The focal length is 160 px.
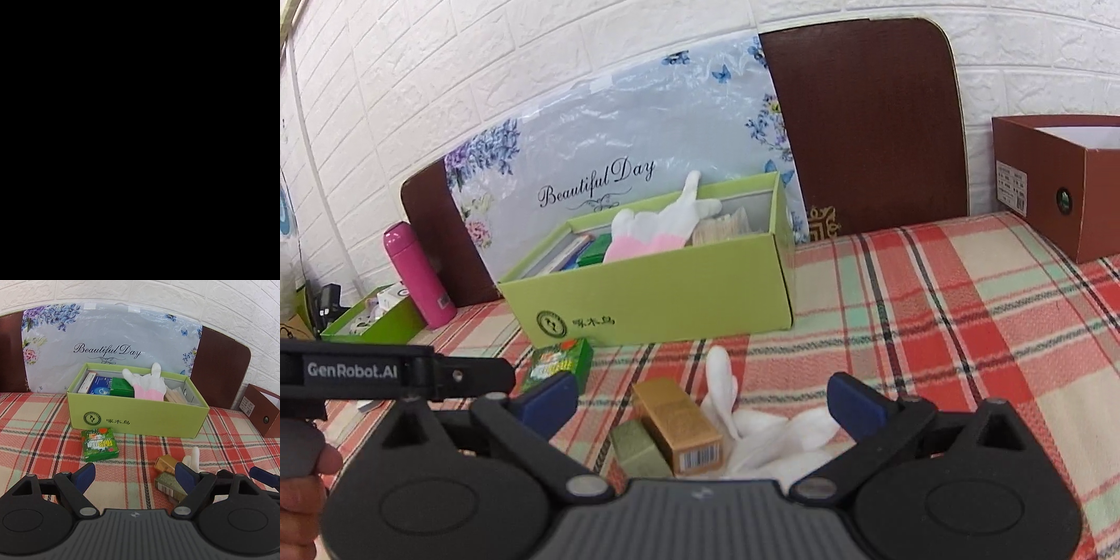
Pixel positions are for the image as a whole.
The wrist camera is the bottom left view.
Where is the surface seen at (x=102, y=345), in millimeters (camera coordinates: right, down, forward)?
(-93, -186, 362)

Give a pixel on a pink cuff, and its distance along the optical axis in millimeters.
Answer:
(148, 394), 324 millimeters

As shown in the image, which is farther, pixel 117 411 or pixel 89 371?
pixel 89 371

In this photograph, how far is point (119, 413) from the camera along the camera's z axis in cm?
29.4

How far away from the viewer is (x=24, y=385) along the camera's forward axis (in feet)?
1.275

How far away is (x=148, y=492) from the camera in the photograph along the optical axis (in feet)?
0.770

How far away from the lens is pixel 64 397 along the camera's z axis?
399 millimetres

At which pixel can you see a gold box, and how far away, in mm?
(166, 463), 252 mm

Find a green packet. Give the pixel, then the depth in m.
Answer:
(99,445), 0.271 m

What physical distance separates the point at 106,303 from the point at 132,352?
0.146m

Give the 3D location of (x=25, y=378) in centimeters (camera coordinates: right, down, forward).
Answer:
(-33.8, -12.7, 37.7)

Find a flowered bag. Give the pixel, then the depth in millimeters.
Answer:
(107, 344), 363 millimeters

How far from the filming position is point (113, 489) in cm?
23.0

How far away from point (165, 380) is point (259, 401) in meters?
0.342

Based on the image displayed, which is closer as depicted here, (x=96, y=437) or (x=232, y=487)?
(x=232, y=487)

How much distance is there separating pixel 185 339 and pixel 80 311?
27.4 cm

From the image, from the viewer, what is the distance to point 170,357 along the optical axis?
39.9 centimetres

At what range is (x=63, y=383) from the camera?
0.410 metres

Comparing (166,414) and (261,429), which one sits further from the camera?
(261,429)

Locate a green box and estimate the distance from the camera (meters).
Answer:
(137,418), 0.304 meters

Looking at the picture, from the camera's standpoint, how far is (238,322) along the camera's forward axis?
0.358m

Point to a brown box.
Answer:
(273,411)

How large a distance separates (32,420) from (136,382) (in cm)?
25.2
